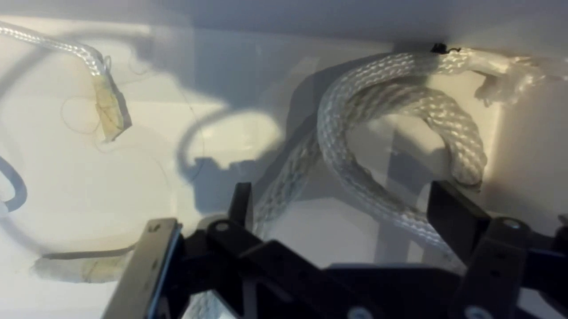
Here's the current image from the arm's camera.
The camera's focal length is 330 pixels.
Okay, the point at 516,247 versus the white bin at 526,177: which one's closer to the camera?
The point at 516,247.
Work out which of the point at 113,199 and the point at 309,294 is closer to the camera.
The point at 309,294.
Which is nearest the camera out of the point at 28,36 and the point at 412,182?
The point at 28,36.
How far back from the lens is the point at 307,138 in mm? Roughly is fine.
Roughly 197 millimetres.
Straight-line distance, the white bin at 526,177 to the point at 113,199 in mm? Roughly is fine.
Roughly 255 millimetres.
